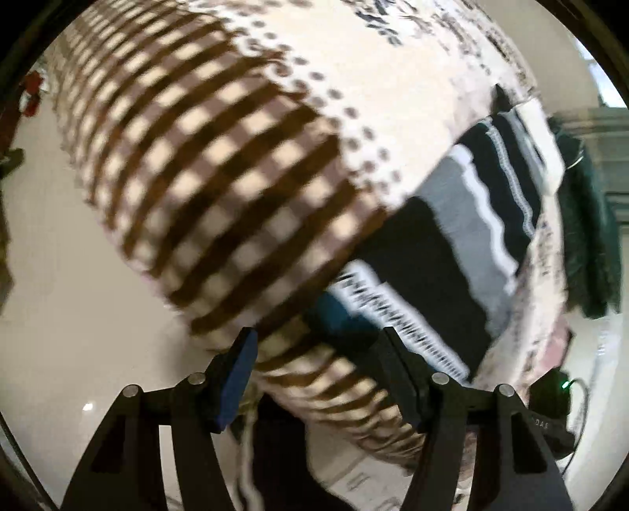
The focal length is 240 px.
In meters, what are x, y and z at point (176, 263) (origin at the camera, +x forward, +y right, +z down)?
(0.155, -0.103, -0.002)

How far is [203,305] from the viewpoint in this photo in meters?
0.168

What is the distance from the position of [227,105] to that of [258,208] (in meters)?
0.080

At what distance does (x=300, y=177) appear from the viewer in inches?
6.23

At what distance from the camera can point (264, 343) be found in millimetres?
181

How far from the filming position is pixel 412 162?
0.635 ft

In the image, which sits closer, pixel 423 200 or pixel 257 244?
pixel 257 244

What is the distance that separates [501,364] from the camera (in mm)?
337

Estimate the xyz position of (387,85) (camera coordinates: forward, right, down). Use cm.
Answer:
(17.7, 6.7, -17.5)

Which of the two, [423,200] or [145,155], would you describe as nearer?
[145,155]

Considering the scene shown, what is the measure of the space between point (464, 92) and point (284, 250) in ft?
1.114

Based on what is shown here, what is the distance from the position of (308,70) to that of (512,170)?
32.1 centimetres

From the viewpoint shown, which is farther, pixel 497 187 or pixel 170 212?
pixel 497 187

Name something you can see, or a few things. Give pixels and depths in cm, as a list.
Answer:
- checked cloth [220, 173]: 14.1 cm

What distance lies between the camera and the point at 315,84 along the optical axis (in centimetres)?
15.2

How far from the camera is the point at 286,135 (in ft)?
0.494

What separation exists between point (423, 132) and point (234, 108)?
0.178m

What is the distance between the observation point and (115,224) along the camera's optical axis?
147mm
